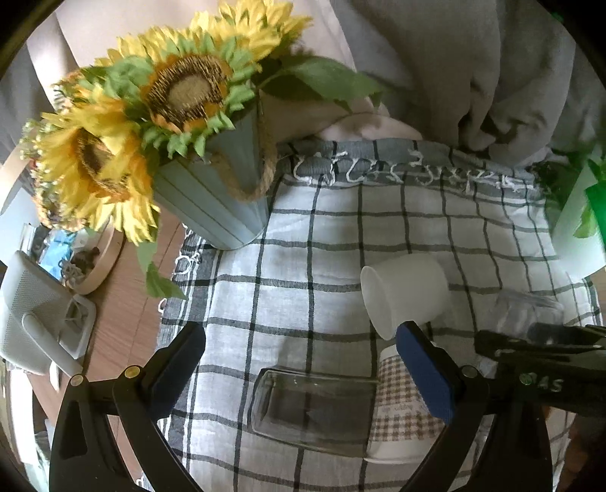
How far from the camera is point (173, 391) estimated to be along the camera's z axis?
0.219ft

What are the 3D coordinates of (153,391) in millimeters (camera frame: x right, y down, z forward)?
(-50, 44, 55)

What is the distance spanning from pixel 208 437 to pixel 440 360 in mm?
214

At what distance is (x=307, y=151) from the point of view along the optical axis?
28.7 cm

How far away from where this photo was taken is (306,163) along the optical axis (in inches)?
11.67

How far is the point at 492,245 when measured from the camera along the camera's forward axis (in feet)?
0.73

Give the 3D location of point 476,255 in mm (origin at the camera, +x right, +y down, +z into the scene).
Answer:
(205, -2, 221)

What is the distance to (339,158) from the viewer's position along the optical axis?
11.61 inches

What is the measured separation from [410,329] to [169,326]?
0.23 metres

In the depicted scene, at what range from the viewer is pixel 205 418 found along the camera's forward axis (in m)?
0.17

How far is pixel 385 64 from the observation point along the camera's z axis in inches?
8.29

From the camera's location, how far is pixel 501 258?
20.9 centimetres

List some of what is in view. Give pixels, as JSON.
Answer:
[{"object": "clear glass", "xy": [314, 408]}, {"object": "white cup", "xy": [405, 291]}, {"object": "brown-checked paper cup", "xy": [401, 412]}, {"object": "sunflower pot", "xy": [215, 200]}]
